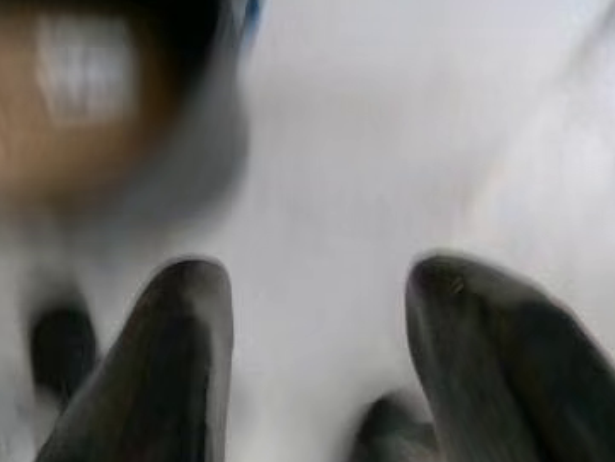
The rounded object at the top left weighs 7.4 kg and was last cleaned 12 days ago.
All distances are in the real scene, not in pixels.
**Question:** What's the distance between point (505, 111) and point (409, 162)? No need to be exact. Don't use digits.
**Answer:** four inches

**Question:** What is the depth value of point (362, 222)? No need to be exact. Don't use digits.
**Answer:** twenty-seven inches

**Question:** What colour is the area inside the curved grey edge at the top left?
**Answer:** brown

**Question:** How far is point (280, 249) to the point seen at (9, 104)? No need to be exact. Don't use digits.
**Answer:** eleven inches

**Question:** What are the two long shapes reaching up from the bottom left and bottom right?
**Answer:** gripper fingers

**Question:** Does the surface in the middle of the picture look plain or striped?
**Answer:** plain

**Question:** Which is further off, point (288, 261) or the point seen at (9, 104)?
**Answer:** point (288, 261)

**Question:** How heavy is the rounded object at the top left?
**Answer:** 7.4 kg

